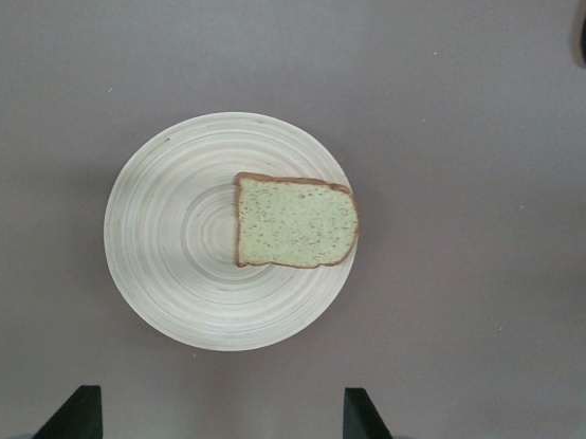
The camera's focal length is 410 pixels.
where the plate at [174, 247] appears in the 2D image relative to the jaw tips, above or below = above
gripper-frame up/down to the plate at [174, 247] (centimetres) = up: 2.4
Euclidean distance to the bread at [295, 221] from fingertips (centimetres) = 33.4
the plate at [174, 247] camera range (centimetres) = 50.8
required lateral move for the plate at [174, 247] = left
